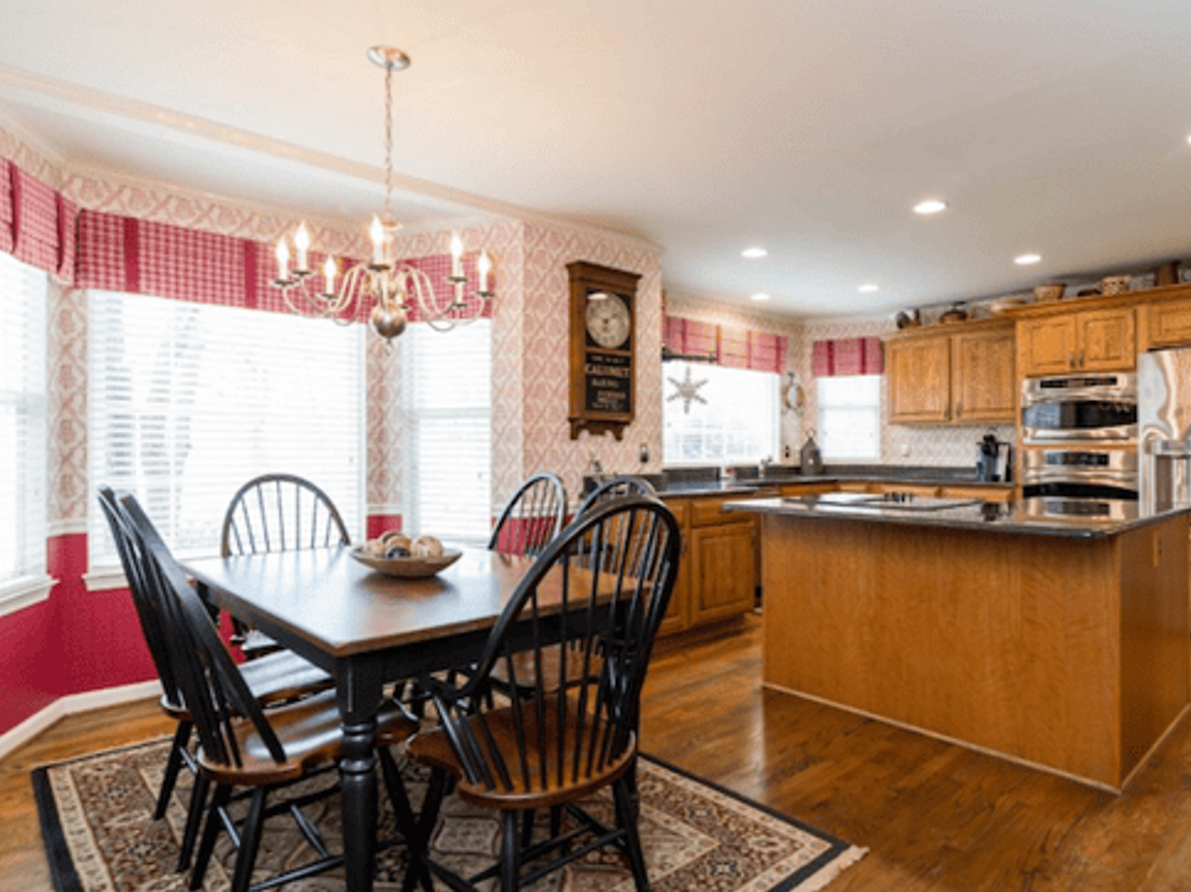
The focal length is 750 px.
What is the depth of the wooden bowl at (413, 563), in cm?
221.7
